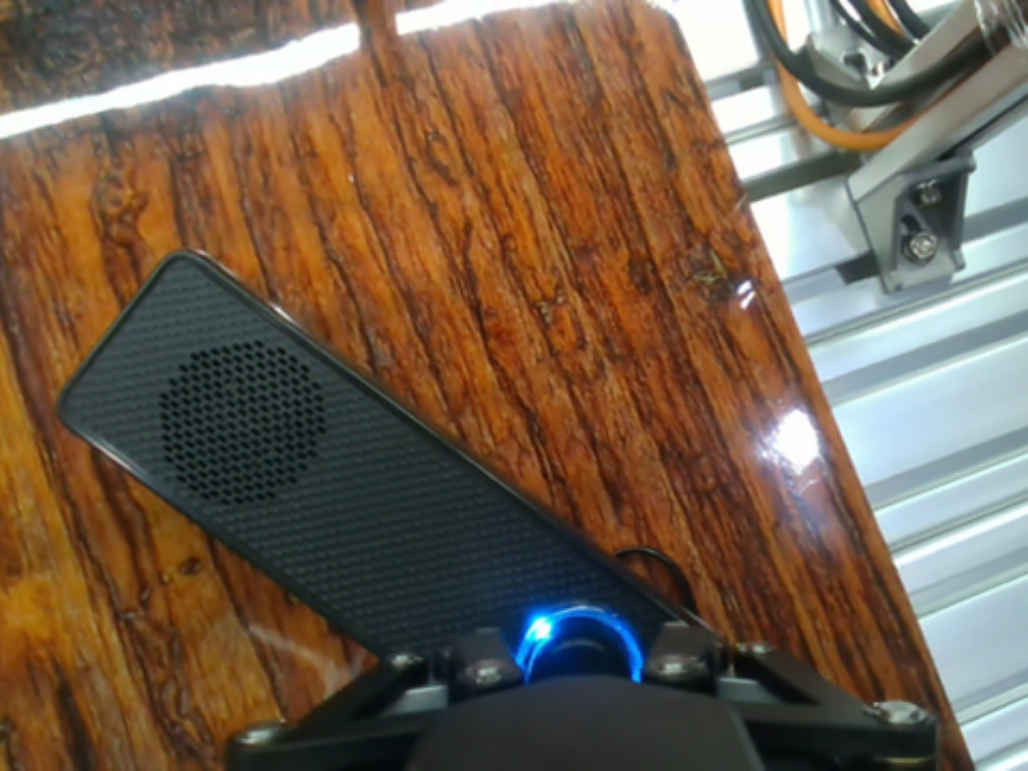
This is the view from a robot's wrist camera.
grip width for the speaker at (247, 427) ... 5.7cm
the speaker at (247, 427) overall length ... 13.7cm
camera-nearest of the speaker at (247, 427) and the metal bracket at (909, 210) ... the speaker
